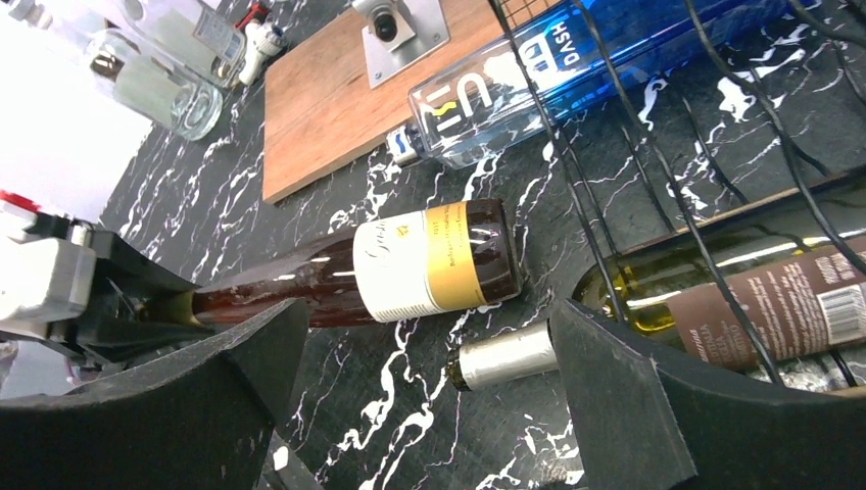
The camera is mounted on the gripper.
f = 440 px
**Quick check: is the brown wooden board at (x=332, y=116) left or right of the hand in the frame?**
left

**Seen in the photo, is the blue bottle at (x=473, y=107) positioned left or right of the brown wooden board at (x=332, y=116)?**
right

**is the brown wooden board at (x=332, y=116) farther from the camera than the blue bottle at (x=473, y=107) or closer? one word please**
farther

